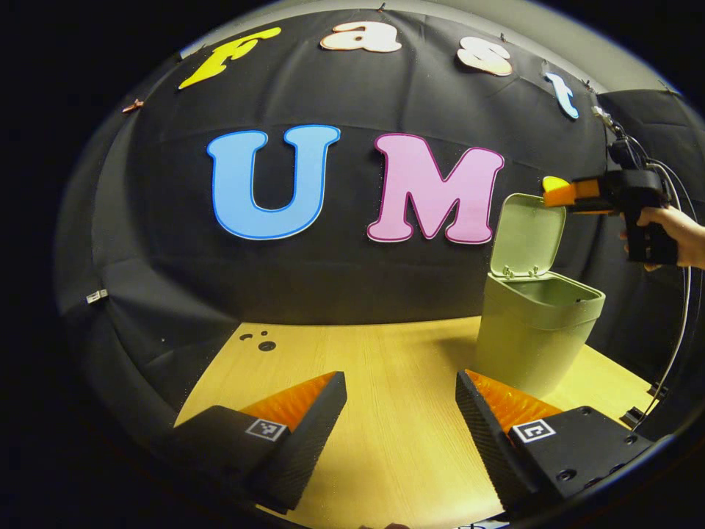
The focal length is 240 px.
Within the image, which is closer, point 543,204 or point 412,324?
point 543,204

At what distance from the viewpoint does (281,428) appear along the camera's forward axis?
0.070 metres

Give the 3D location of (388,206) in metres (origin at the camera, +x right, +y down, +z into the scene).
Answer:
(0.085, -0.160, 0.553)

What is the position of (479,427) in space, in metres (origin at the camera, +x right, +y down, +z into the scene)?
(0.056, 0.091, 0.076)

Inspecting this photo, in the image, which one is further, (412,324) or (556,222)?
(412,324)

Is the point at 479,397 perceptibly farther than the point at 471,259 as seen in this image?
No

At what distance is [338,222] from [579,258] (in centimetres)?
96.6

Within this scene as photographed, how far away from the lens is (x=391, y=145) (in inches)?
19.22

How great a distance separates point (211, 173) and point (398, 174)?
1.526ft

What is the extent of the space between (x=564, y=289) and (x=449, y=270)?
12.93 inches

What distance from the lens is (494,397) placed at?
0.089 metres

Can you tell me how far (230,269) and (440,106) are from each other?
74.0 cm

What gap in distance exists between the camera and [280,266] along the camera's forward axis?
61.5 cm

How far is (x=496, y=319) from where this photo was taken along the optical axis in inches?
14.69

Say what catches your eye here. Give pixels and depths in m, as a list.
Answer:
- pale green plastic desktop bin [534, 339]: 0.270 m
- upright green hinged lid [528, 236]: 0.404 m

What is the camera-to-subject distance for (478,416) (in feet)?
0.262

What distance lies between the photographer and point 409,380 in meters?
0.469

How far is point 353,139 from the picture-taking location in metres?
0.476
